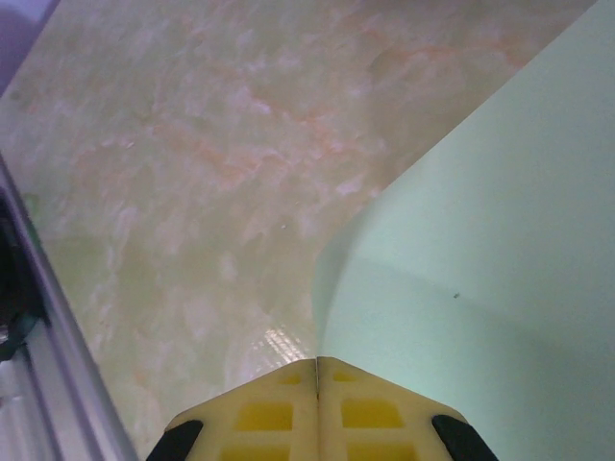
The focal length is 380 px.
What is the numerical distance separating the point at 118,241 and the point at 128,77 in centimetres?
14.9

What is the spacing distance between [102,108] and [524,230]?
0.336m

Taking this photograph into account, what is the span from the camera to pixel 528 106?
0.147 metres

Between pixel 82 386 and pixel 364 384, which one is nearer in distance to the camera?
pixel 364 384

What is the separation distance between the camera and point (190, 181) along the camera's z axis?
23.7 cm

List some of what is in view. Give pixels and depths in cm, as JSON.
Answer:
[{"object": "paper", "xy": [480, 270], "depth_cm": 13.3}]

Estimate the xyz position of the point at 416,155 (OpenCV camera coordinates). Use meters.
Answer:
(0.047, -0.034, 0.167)

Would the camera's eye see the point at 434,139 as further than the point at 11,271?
No

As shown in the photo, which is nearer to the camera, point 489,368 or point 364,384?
point 364,384

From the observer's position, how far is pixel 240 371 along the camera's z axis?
0.182 m

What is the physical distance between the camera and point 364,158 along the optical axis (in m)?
0.179

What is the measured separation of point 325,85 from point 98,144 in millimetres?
211

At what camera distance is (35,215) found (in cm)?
33.0

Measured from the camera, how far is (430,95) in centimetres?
17.1

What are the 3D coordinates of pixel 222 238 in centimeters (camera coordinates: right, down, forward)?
(-4.9, 0.4, 21.1)

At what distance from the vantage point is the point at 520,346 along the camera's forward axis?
120 mm

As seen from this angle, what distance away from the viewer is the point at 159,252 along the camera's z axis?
23.4cm

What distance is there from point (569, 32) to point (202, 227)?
0.198m
